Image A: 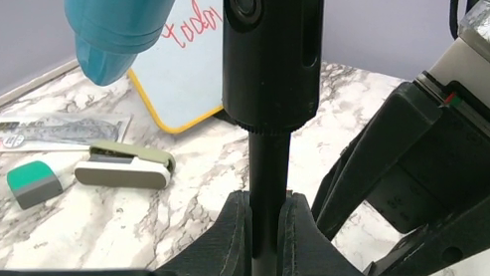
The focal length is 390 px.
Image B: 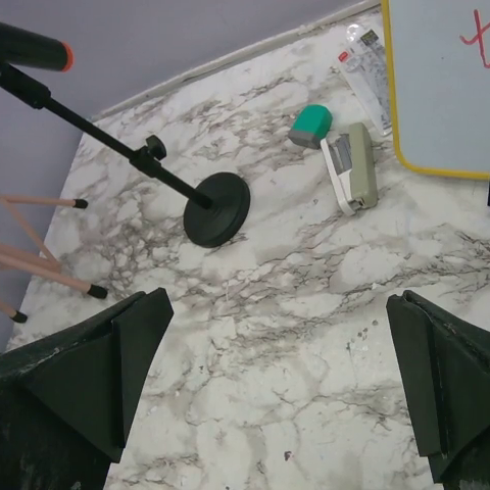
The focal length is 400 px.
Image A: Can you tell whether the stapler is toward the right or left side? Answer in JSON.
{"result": "left"}
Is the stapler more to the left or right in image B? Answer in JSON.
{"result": "right"}
